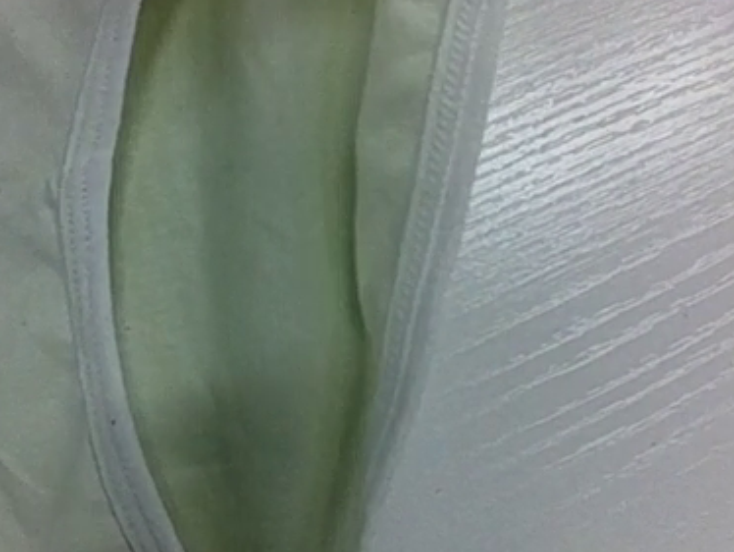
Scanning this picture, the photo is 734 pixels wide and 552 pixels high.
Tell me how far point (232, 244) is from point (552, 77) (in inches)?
2.47

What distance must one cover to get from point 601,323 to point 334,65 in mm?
62

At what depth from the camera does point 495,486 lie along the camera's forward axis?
0.354ft

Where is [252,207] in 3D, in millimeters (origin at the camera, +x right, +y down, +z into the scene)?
(-19, -11, 110)

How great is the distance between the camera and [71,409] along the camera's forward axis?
0.11 meters

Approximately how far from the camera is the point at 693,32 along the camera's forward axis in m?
0.11

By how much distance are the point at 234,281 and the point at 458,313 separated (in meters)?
0.04

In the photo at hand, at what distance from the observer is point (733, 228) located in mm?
110

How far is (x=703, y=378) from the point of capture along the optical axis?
0.11 metres

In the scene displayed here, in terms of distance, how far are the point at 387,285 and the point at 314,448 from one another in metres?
0.03

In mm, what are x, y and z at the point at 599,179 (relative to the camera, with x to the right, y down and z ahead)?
(40, -17, 111)

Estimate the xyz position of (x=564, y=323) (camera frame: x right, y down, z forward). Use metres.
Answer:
(0.033, 0.008, 0.109)

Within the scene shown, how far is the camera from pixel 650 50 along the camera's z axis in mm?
112

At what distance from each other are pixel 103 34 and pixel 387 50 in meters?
0.05

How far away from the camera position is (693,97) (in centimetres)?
11.1

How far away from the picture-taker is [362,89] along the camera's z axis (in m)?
0.11

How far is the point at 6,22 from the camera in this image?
0.363 ft

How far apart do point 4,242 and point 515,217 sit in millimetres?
91
